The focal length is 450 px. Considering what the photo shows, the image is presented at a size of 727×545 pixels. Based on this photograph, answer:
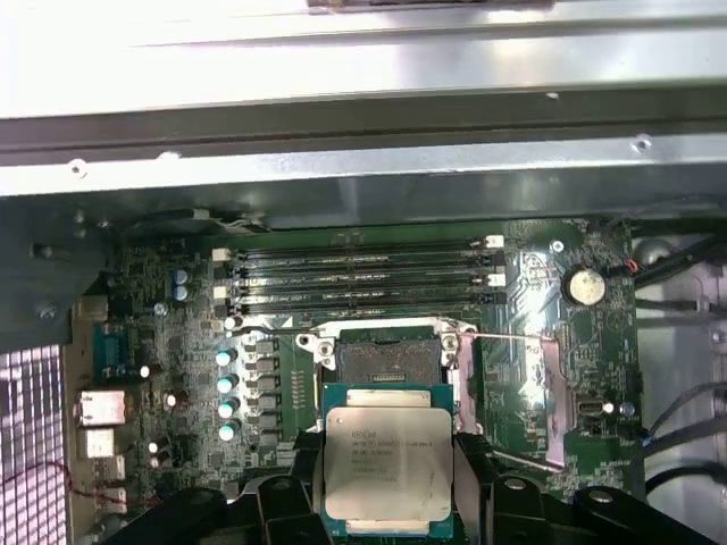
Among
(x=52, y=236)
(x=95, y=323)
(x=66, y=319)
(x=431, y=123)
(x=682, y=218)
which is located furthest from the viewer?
(x=682, y=218)

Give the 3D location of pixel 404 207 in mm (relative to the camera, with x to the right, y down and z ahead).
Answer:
(21, -34, 214)

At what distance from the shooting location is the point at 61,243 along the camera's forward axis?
0.608ft

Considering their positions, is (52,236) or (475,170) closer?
(475,170)

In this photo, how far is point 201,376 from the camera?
0.846 ft

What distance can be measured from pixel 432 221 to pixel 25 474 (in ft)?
0.753

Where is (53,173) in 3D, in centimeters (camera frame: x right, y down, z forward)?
(-7.6, -2.6, 11.0)

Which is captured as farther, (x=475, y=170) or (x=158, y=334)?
(x=158, y=334)

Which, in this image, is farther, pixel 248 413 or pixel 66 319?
pixel 248 413

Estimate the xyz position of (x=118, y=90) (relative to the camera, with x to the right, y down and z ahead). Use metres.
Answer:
(-0.153, -0.119, 0.280)

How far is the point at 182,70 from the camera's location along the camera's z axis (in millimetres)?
282

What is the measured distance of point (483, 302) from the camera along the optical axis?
254mm

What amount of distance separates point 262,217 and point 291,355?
0.265 feet

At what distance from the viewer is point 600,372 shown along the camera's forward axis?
0.256m

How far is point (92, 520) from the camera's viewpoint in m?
0.237

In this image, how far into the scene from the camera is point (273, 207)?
0.205m

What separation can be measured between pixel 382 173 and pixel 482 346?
17.3 centimetres

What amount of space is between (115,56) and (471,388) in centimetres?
30.0

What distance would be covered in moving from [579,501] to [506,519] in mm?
22

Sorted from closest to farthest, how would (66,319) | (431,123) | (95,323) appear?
1. (431,123)
2. (66,319)
3. (95,323)

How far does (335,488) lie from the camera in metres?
0.152

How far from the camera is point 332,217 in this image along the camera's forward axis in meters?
0.239

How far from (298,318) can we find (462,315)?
9.4 centimetres
